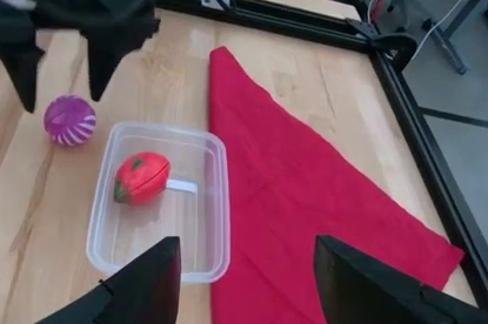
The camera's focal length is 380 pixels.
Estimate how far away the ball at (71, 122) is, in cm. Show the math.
Real size ≈ 5.2 cm
Endpoints: (52, 103), (87, 138)
Size in the image = √((87 − 52)² + (138 − 103)²) = 49 px
Distance from the camera = focal length × real size / size in the image = 380 × 5.2 / 49 = 40.3 cm
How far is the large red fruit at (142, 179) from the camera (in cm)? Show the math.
Real size ≈ 5.1 cm
Endpoints: (115, 179), (167, 179)
Size in the image = 167 − 115 = 52 px
Distance from the camera = focal length × real size / size in the image = 380 × 5.1 / 52 = 37.3 cm
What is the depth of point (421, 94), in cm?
243.4
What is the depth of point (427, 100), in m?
2.400
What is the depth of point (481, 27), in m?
3.375
